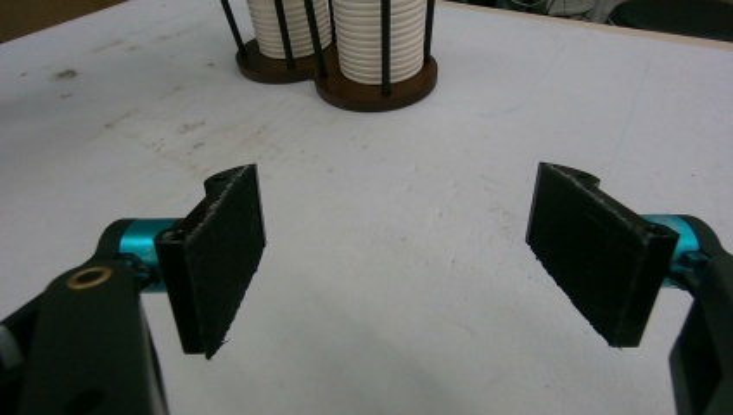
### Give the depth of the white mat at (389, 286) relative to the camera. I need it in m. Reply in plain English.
The white mat at (389, 286) is at a depth of 0.185 m.

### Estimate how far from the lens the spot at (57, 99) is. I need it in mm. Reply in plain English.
Measured from the camera, the spot at (57, 99) is 356 mm away.

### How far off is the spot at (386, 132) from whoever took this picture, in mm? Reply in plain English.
In this image, the depth of the spot at (386, 132) is roughly 276 mm.

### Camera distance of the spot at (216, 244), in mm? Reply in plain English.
From the lens, the spot at (216, 244) is about 82 mm away.

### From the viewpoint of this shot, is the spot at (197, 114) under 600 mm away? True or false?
True.

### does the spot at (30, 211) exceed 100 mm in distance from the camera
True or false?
True.

